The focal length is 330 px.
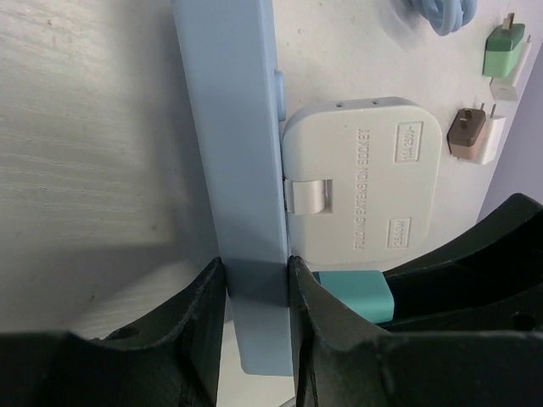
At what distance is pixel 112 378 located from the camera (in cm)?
4.2

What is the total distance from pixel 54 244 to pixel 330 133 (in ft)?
0.34

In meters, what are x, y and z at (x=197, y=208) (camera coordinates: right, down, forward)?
(-0.037, 0.001, 0.151)

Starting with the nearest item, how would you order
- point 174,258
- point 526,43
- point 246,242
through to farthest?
point 246,242, point 174,258, point 526,43

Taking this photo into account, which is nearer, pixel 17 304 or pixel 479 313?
pixel 17 304

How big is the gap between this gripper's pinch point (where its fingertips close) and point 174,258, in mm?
39

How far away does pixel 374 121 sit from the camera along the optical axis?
115 millimetres

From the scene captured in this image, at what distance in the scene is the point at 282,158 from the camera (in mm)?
124

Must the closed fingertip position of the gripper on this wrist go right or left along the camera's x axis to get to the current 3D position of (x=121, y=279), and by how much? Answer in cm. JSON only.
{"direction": "left", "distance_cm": 5.6}

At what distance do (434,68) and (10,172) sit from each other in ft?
1.00

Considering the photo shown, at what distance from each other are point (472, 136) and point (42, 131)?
375 millimetres

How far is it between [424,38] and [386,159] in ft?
0.63

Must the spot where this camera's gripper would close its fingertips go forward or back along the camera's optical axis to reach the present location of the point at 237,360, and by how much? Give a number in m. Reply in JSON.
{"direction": "forward", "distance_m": 0.059}

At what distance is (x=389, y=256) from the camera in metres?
0.14

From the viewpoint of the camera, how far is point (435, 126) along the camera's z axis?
116mm

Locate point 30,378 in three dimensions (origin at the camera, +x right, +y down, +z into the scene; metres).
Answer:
(-0.023, 0.016, 0.030)

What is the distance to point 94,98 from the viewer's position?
10.9cm

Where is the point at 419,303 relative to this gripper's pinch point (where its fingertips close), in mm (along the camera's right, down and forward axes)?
(76, 22, 9)

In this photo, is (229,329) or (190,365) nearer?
(190,365)

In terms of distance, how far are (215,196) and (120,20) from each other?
6.6cm

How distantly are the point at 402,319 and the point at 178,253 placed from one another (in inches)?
4.25

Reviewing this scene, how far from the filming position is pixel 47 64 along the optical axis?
0.10 m

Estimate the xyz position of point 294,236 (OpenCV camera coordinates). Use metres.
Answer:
(0.007, 0.012, 0.135)

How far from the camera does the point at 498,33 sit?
35.4 cm

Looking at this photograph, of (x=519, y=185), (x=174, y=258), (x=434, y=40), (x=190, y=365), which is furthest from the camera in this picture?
(x=519, y=185)

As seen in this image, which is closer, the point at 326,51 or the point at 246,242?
the point at 246,242

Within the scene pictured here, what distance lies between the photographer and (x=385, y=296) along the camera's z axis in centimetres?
14.9
